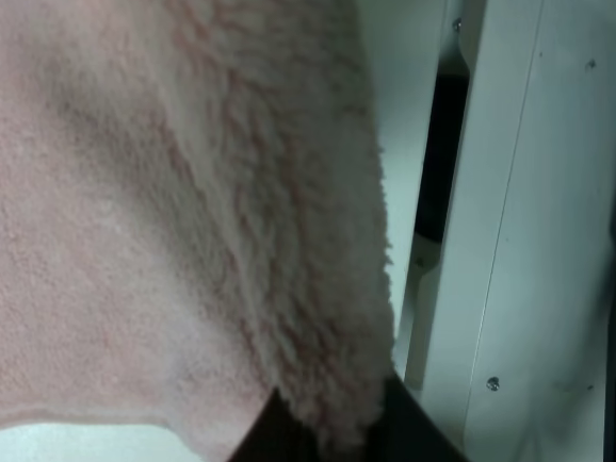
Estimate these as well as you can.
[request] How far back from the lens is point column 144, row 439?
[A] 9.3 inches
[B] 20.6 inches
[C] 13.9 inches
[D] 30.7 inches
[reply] [A] 9.3 inches
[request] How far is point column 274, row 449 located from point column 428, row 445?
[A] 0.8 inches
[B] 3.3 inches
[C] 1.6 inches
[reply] [A] 0.8 inches
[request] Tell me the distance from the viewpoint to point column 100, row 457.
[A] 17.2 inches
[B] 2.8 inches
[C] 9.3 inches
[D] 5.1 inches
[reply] [C] 9.3 inches
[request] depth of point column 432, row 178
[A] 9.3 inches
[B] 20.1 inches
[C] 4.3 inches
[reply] [A] 9.3 inches
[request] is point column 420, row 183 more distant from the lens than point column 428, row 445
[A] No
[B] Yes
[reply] [B] Yes
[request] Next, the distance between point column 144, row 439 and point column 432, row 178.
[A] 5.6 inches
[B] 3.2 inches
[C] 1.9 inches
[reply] [A] 5.6 inches
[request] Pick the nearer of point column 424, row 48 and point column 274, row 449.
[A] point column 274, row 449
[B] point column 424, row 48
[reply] [A] point column 274, row 449
